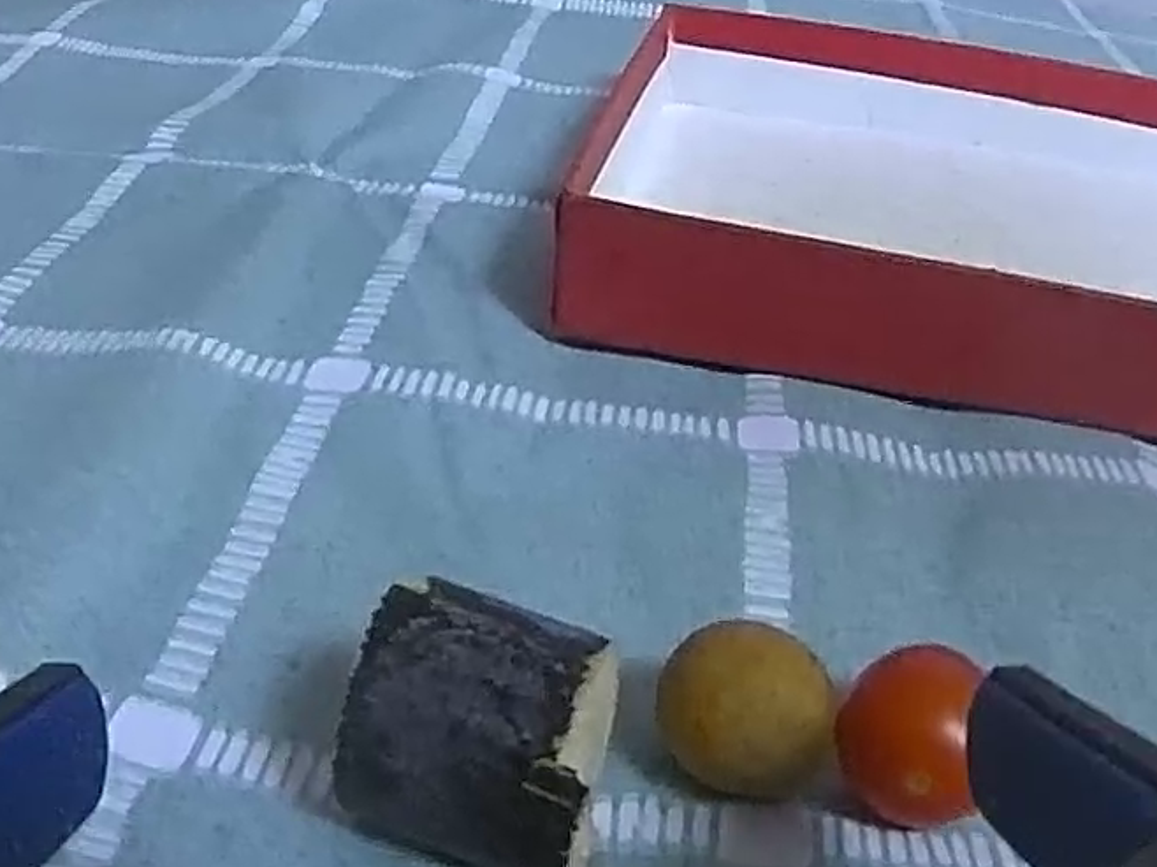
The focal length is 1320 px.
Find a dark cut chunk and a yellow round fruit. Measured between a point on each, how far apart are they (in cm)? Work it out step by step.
Dark cut chunk: at (477, 757), depth ~ 14.9 cm
Yellow round fruit: at (744, 707), depth ~ 17.2 cm
Difference across the image ~ 3.5 cm
Depth difference = 17.2 - 14.9 = 2.3 cm
Straight-line distance = sqrt(difference across the image**2 + depth difference**2) = sqrt(3.5**2 + 2.3**2) = 4.2 cm
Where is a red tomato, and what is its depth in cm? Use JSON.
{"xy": [908, 732], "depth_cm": 16.7}
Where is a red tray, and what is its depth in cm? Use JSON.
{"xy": [1103, 301], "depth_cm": 25.1}
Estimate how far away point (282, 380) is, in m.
0.267
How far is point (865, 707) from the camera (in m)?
0.171
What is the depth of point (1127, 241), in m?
0.359
